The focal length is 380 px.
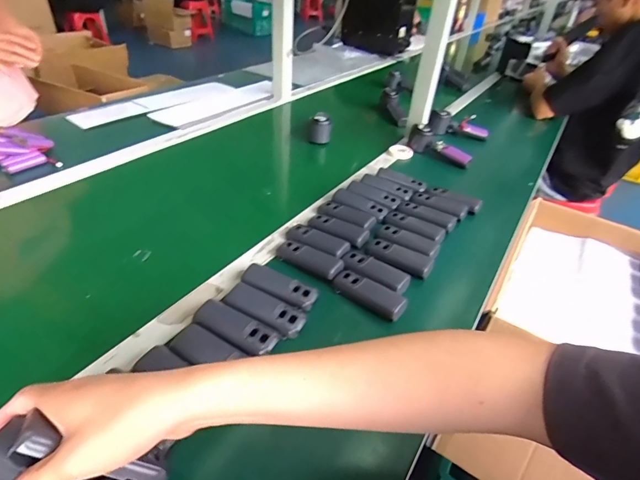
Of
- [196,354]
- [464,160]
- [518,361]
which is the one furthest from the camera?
[464,160]

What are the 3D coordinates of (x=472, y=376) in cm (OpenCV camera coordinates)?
(10.3, 9.2, 25.9)

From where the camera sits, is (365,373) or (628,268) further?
(628,268)

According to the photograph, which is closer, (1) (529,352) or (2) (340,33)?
(1) (529,352)

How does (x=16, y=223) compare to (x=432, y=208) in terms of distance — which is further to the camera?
(x=16, y=223)

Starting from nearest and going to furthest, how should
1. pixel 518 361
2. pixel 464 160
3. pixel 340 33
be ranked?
pixel 518 361 → pixel 464 160 → pixel 340 33

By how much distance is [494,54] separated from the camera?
1731 mm

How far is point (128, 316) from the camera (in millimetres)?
821

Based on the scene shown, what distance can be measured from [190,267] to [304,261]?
39.6 centimetres

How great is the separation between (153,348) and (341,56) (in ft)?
4.778

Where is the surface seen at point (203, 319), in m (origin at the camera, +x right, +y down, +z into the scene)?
(-0.142, 0.096, 0.463)

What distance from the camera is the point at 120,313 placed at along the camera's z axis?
819 millimetres

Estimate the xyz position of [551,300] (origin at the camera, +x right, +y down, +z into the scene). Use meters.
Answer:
(0.507, 0.132, 0.834)

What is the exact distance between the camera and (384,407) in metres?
0.270

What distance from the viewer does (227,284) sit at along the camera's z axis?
1.765 ft

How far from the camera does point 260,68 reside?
145.9 centimetres

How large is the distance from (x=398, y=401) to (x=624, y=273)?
0.752 m

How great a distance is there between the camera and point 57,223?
110.9cm

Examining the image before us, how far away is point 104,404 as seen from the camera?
244 millimetres

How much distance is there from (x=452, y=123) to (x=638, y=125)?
2.180ft

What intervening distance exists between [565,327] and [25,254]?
137.9cm

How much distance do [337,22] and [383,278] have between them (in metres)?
1.601

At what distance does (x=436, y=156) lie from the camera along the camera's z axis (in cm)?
92.0
